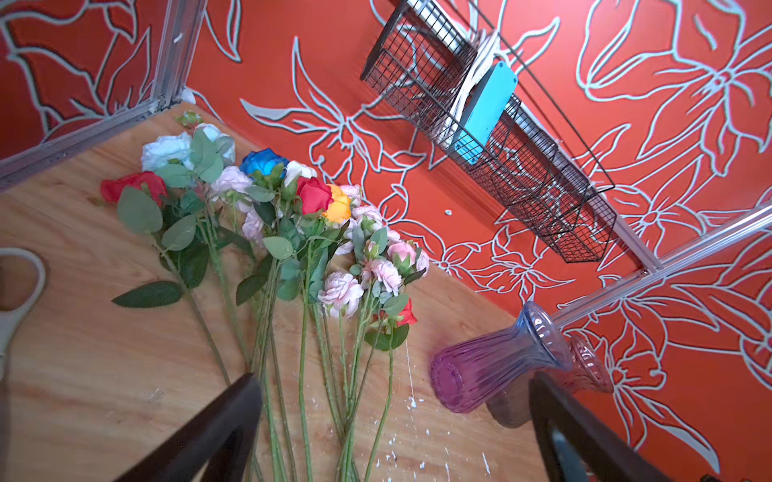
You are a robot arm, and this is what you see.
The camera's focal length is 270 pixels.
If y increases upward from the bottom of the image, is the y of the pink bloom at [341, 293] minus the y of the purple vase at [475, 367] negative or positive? Positive
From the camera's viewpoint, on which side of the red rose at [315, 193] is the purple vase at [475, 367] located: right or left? Right
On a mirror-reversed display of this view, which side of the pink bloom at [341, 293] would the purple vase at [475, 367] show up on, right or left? Left
